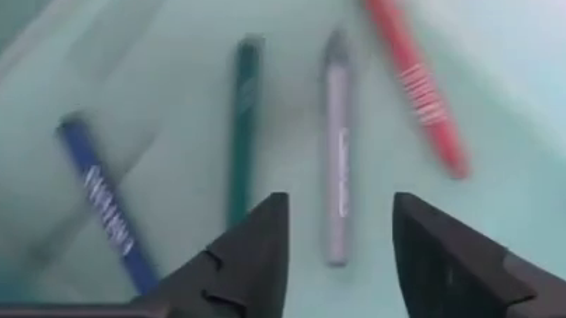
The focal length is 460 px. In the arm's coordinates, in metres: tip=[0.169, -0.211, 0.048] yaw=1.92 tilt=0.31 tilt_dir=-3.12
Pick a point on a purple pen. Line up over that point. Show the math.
Purple pen: at (336, 76)
Where the gripper would land: (317, 178)
Offset right in the picture ≈ 0.008 m
Offset up in the picture ≈ 0.039 m
Picture right, in the arm's axes = (cos(yaw), sin(yaw)) = (cos(1.92), sin(1.92)) = (-0.342, 0.940)
Picture up, in the arm's axes = (-sin(yaw), cos(yaw)) = (-0.940, -0.342)
Move = offset right × picture right + offset up × picture up = 0.008 × (-0.342, 0.940) + 0.039 × (-0.940, -0.342) = (-0.039, -0.006) m
New position = tip + move = (0.169, -0.211) + (-0.039, -0.006) = (0.130, -0.217) m
Length of the move = √((-0.039)² + (-0.006)²) = 0.039 m
Already lined up (within 0.02 m)? 0.039 ≥ 0.02, so no
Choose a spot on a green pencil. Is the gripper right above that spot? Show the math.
Green pencil: at (245, 95)
Where the gripper would land: (317, 178)
Offset right in the picture ≈ -0.027 m
Offset up in the picture ≈ 0.031 m
Picture right, in the arm's axes = (cos(yaw), sin(yaw)) = (cos(1.92), sin(1.92)) = (-0.342, 0.940)
Picture up, in the arm's axes = (-sin(yaw), cos(yaw)) = (-0.940, -0.342)
Move = offset right × picture right + offset up × picture up = -0.027 × (-0.342, 0.940) + 0.031 × (-0.940, -0.342) = (-0.020, -0.036) m
New position = tip + move = (0.169, -0.211) + (-0.020, -0.036) = (0.149, -0.247) m
Length of the move = √((-0.020)² + (-0.036)²) = 0.041 m
Lined up (within 0.02 m)? 0.041 ≥ 0.02, so no
